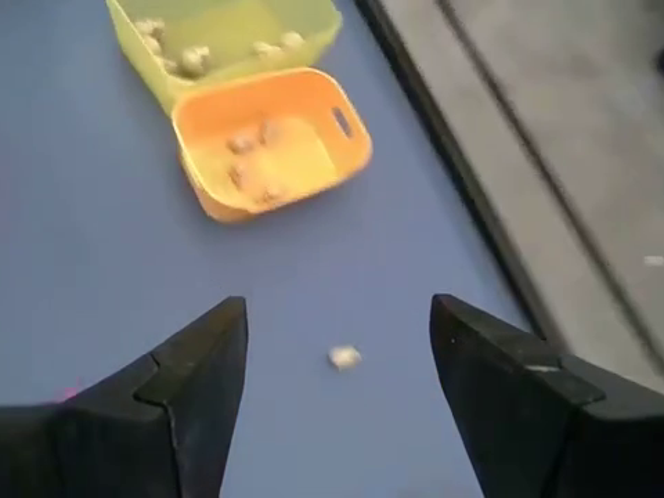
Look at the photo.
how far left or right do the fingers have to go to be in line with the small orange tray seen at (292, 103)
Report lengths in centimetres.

Left: 1.4 centimetres

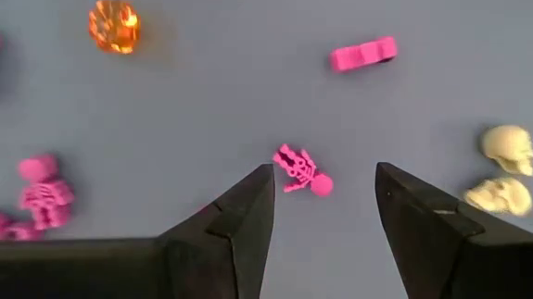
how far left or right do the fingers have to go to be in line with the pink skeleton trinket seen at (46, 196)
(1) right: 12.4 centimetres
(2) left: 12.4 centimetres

(2)

